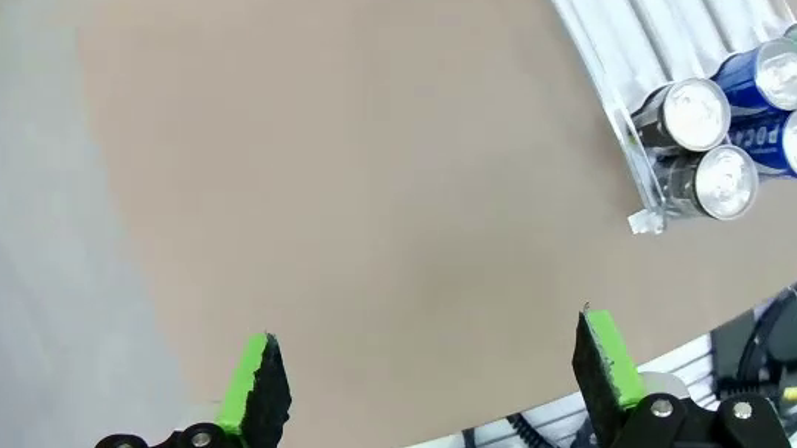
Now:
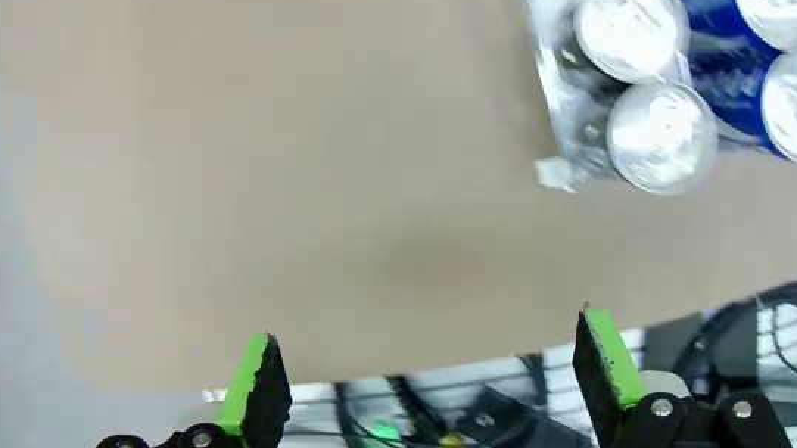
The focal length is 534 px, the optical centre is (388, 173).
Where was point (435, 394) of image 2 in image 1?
[552, 426]
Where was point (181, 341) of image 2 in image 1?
[347, 413]
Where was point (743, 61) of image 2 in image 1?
[763, 119]
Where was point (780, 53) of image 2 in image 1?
[790, 112]
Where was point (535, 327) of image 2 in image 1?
[642, 341]
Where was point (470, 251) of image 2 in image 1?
[587, 292]
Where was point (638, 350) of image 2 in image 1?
[708, 353]
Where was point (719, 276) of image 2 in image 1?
[767, 274]
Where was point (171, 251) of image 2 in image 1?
[334, 337]
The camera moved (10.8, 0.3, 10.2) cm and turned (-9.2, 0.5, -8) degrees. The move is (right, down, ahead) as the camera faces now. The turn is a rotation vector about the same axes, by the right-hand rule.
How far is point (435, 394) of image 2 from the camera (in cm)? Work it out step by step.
Same point in image 1: (552, 426)
Lens distortion: too large to triangulate
Depth ≈ 54.7 cm
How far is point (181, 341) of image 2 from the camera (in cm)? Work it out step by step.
Same point in image 1: (347, 413)
Lens distortion: too large to triangulate
Depth ≈ 43.0 cm
